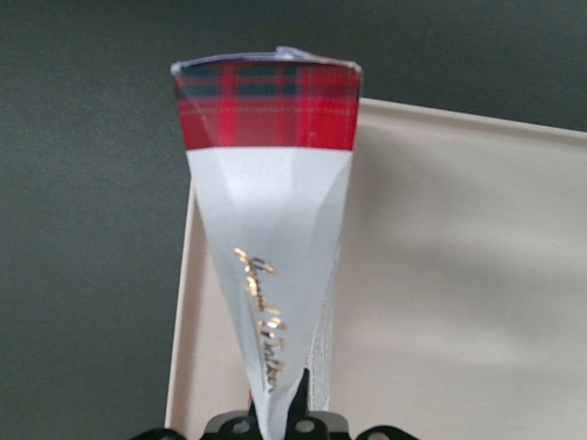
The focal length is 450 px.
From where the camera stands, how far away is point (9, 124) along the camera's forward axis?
241 mm

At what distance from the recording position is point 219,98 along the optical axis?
0.11m

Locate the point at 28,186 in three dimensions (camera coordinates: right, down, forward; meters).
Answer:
(-0.139, -0.017, 0.243)

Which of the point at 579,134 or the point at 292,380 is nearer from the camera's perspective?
the point at 292,380

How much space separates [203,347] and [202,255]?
50 mm

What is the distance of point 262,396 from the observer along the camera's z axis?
112mm

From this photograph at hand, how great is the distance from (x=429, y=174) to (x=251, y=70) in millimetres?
149

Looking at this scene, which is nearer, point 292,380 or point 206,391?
point 292,380

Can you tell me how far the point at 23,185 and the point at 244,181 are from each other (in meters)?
0.19

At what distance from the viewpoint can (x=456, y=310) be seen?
23.6cm

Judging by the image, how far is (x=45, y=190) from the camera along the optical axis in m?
0.24

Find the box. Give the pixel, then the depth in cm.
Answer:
(269,228), 11.0 cm

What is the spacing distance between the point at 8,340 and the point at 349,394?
0.19 m

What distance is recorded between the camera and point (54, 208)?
0.797ft

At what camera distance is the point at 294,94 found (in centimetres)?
11.0

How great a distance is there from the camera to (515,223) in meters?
0.23

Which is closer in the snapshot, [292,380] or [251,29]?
[292,380]

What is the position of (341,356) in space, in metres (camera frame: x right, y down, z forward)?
(0.026, 0.075, 0.240)
